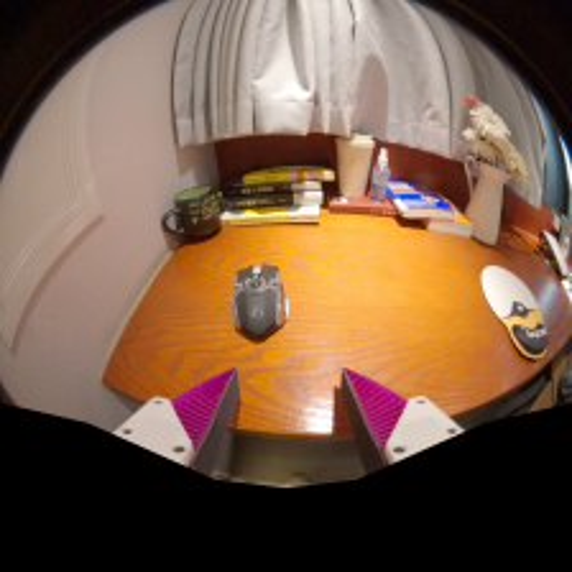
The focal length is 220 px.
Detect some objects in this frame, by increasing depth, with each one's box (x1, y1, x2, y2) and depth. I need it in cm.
1. black computer mouse: [232, 266, 289, 337], 25.8 cm
2. dark green mug: [161, 186, 220, 237], 38.2 cm
3. book: [421, 204, 472, 237], 40.6 cm
4. white paper cup: [337, 133, 375, 197], 41.5 cm
5. clear spray bottle: [370, 148, 391, 202], 42.6 cm
6. book: [388, 181, 455, 220], 42.9 cm
7. book: [220, 204, 322, 225], 44.0 cm
8. book: [222, 192, 324, 209], 46.0 cm
9. book: [243, 166, 335, 184], 46.0 cm
10. book: [220, 176, 322, 197], 47.1 cm
11. book: [329, 197, 398, 217], 47.8 cm

